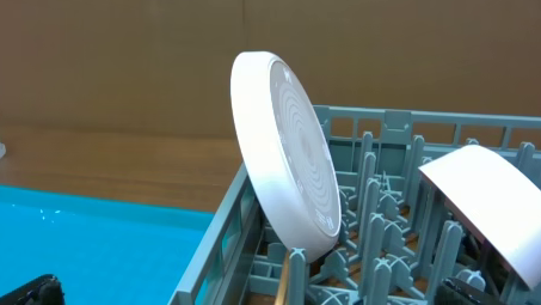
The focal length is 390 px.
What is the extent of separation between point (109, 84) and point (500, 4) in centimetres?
59.4

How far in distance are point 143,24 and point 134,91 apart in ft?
0.37

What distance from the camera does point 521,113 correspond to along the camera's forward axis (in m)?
0.57

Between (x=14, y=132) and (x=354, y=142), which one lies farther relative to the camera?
(x=14, y=132)

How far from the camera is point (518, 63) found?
54.9 cm

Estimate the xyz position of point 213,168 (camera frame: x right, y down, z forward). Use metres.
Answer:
(-0.083, 0.022, 0.557)

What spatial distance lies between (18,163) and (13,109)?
0.635 feet

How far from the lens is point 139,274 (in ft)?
1.18

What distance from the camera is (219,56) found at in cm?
60.1

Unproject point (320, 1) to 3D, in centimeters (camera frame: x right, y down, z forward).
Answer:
(7.0, -21.2, 55.1)

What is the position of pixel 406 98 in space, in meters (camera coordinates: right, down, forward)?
(0.201, -0.080, 0.587)

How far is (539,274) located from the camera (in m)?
0.28

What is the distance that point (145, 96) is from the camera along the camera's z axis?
2.115 ft

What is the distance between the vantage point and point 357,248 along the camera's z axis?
1.211ft

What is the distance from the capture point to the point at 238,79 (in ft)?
0.91

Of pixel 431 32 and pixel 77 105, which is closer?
pixel 431 32

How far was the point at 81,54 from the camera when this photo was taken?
2.072 ft

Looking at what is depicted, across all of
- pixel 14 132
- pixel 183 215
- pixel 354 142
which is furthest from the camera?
pixel 14 132

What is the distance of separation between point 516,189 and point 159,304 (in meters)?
0.29

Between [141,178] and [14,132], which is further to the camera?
[14,132]

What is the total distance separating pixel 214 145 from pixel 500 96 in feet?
1.41

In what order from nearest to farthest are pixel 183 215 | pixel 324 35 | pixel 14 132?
pixel 183 215 → pixel 324 35 → pixel 14 132

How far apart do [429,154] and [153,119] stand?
1.434ft
